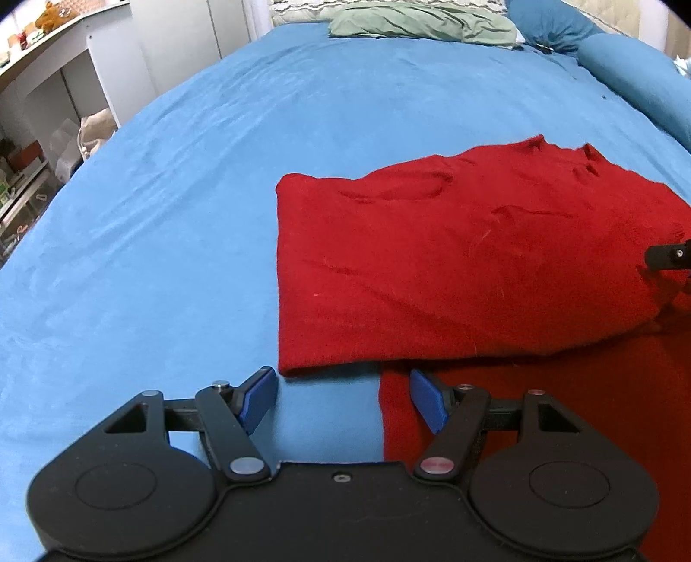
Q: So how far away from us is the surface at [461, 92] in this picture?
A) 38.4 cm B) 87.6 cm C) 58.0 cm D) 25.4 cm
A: A)
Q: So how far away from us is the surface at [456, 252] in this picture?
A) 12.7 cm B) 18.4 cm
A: B)
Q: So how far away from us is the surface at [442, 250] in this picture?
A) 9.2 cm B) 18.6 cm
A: B)
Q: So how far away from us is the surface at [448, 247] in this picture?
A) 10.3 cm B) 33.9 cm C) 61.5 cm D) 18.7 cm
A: D)
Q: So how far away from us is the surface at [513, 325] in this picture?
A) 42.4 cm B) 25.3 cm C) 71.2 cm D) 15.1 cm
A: D)
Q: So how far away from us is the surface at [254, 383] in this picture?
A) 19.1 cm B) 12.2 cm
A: B)
